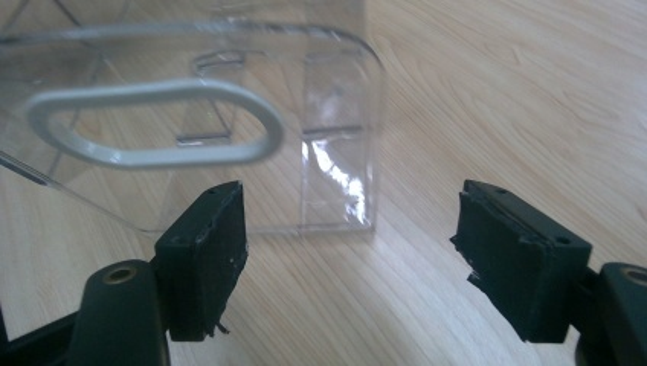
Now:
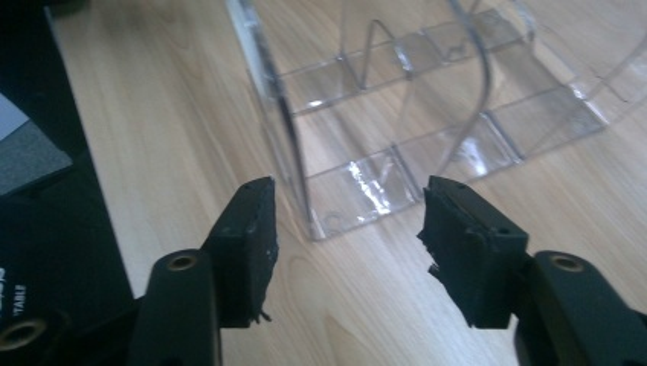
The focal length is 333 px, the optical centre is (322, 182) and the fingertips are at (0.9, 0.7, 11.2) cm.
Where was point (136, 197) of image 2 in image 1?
[27, 269]
